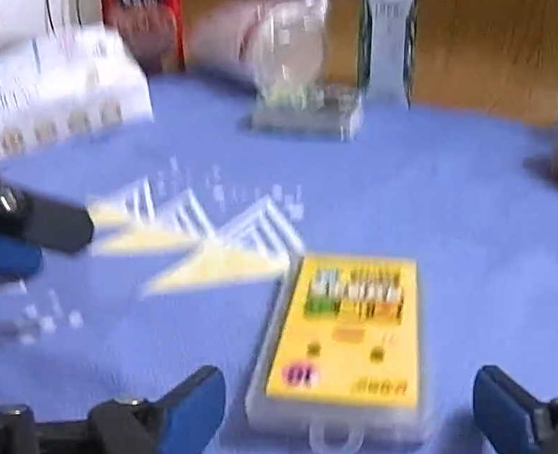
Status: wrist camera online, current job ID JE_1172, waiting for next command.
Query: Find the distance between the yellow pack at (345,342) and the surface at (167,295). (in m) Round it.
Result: It comes to 0.08 m.
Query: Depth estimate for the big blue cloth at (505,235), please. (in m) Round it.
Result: 0.23 m or so.
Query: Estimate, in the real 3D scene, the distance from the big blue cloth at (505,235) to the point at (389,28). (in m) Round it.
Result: roughly 0.24 m
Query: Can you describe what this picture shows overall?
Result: A flat plastic case with a yellow front lies on a blue cloth printed with white and yellow triangles, with dark gripper parts at the edges of the view. Farther back are a mostly white package, a clear case and some other blurry items.
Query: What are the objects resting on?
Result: They are resting on a blue cloth with a printed pattern.
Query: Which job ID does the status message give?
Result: The job ID is JE_1172.
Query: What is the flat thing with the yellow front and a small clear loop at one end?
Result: a flat plastic case
